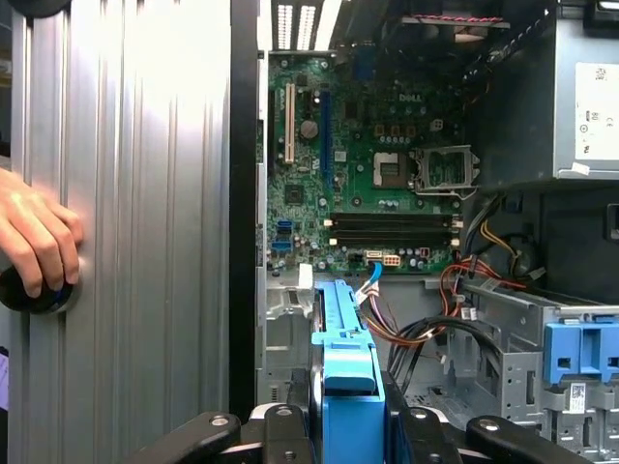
Operator: Find the distance between the black knob at x=17, y=294 and the camera. Roughly is fine.
Robot: 38 centimetres
Operator: Who is nearer to the camera, the point at x=280, y=38 or the point at x=342, y=362?
Robot: the point at x=342, y=362
Operator: Which one is more in the foreground, the point at x=588, y=445 or the point at x=423, y=378?
Robot: the point at x=588, y=445
Operator: How far does the point at x=459, y=124 lie from the point of view of this shot? Roughly is fine.
Robot: 44 centimetres
Operator: Estimate the real-world distance between the black knob at x=17, y=294 and the point at x=459, y=124. Roughly is fine.
Robot: 51 centimetres
Operator: Going by depth from the camera, is the point at x=270, y=323 the nearer one relative to the point at x=316, y=37? Write 1 for yes and 0 for no.
Robot: 0
Operator: What's the as-the-crow-flies distance from the point at x=280, y=38 to the point at x=588, y=445? Roughly is fine.
Robot: 47 centimetres
Operator: Not the pixel distance, the real one: how far is the point at x=316, y=37 from the point at x=270, y=323? Roughly is fine.
Robot: 32 centimetres
